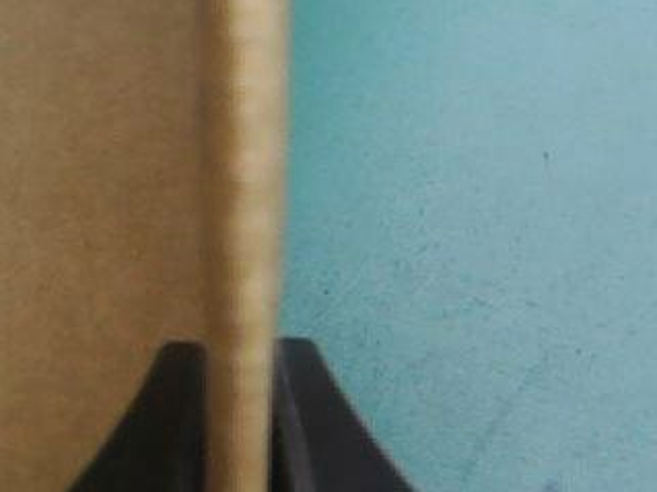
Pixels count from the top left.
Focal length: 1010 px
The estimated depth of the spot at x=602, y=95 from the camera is 48.1 cm.
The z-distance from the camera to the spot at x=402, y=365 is 44.2 cm.
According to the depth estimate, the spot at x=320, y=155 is 47.7 cm from the camera.
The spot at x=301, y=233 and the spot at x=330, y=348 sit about 5.5 cm from each other.
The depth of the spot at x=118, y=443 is 9.4 cm.
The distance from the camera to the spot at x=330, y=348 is 44.6 cm.
